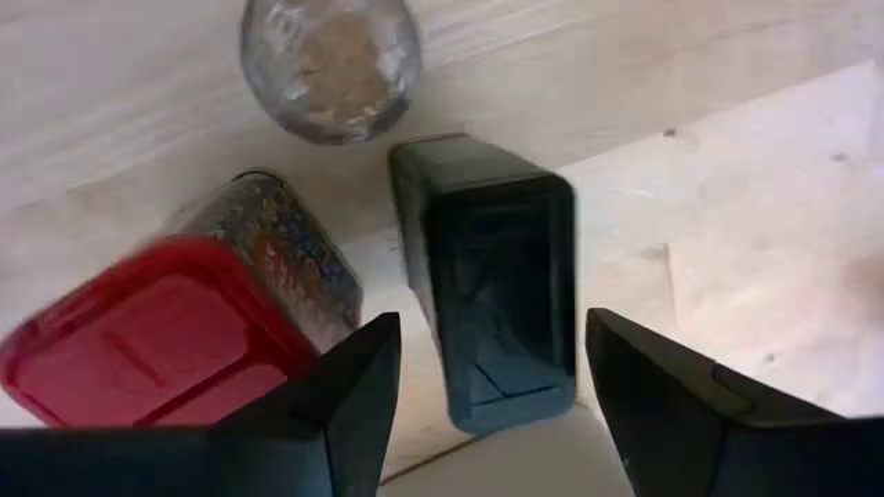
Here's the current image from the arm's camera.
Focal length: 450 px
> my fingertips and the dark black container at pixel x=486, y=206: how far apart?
3.7cm.
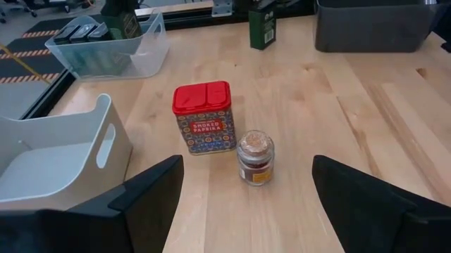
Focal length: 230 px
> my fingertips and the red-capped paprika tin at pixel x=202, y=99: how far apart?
15.5cm.
